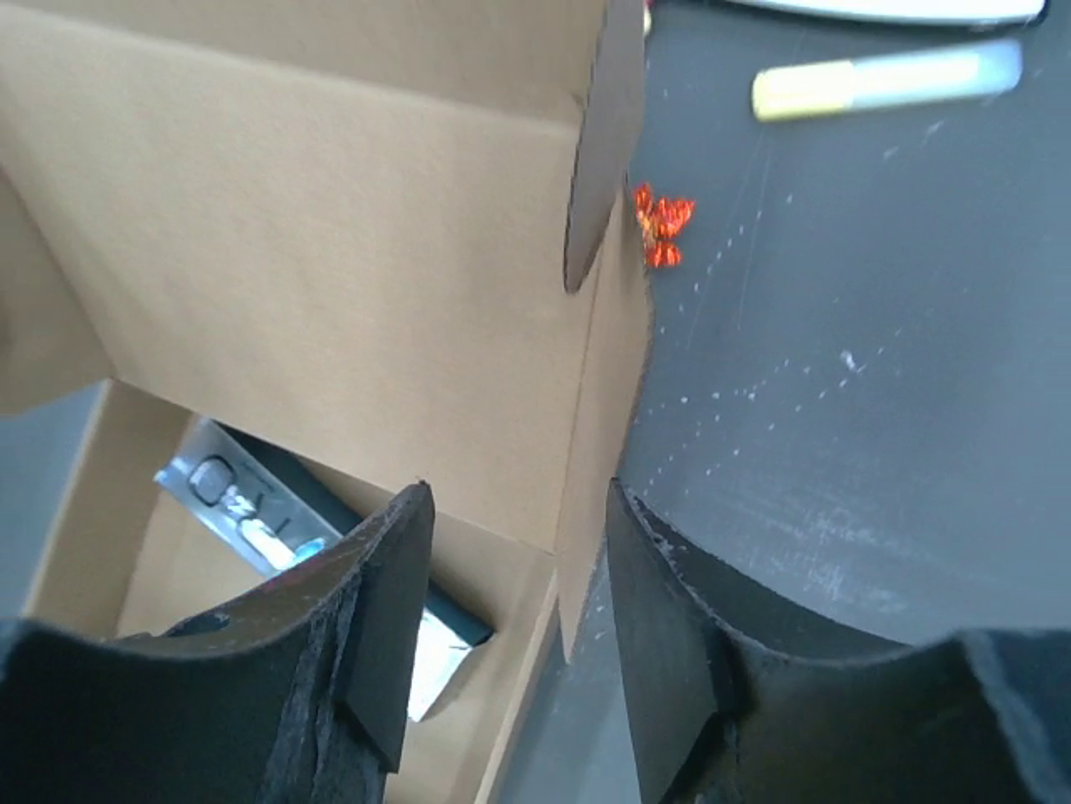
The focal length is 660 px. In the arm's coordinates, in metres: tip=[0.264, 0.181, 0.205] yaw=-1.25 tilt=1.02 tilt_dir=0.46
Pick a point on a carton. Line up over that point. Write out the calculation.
Carton: pixel (328, 226)
Going straight down, the gripper lands at: (610, 495)
Gap right in the image: about -0.073 m
Gap up in the image: about 0.085 m
Image right, in the arm's axes = (cos(yaw), sin(yaw)) = (cos(-1.25), sin(-1.25)) = (0.315, -0.949)
Image up, in the arm's axes = (-sin(yaw), cos(yaw)) = (0.949, 0.315)
Move = gap right * image right + gap up * image up = -0.073 * (0.315, -0.949) + 0.085 * (0.949, 0.315) = (0.058, 0.096) m
New position = tip + move = (0.264, 0.181) + (0.058, 0.096) = (0.322, 0.277) m
Length of the move = sqrt(0.058^2 + 0.096^2) = 0.112 m
Lined up already (within 0.02 m)? 0.112 >= 0.02, so no
